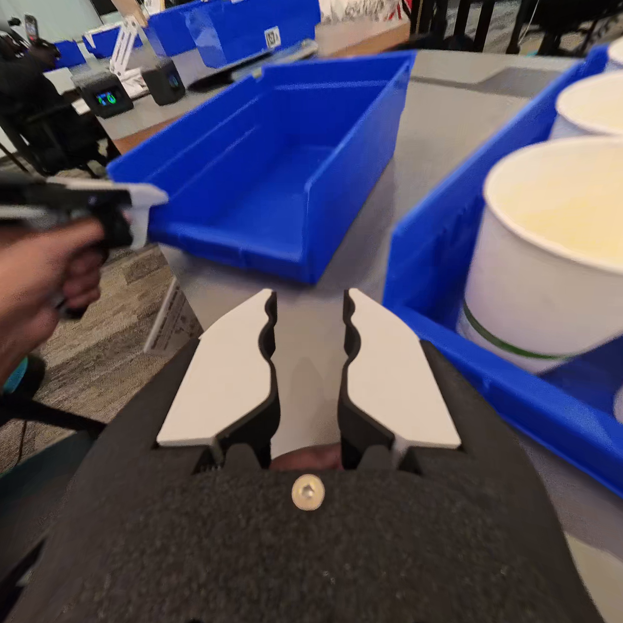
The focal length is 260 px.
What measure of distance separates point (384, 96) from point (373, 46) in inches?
22.86

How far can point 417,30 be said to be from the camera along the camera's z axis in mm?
1042

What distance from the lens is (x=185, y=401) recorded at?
71mm

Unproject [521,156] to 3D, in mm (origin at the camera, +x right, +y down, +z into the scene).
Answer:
(101, -75, 126)

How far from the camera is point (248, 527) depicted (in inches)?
1.76

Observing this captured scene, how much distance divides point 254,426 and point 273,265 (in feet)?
0.572

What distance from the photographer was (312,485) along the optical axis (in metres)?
0.051

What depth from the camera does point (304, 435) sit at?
0.572ft

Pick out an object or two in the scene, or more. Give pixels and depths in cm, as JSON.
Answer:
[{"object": "grey table", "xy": [438, 135], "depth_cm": 38.4}]

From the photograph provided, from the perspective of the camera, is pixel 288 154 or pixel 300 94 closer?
pixel 300 94

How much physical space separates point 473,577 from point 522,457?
0.031 meters

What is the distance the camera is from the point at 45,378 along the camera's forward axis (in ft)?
3.914

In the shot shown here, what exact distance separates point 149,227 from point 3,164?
476.4 centimetres

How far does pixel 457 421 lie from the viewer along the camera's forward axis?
0.066m

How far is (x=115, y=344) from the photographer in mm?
1235

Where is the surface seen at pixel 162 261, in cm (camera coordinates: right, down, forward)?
(-89.9, -30.4, 157.7)

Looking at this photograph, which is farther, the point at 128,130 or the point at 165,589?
the point at 128,130

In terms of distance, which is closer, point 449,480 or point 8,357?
point 449,480
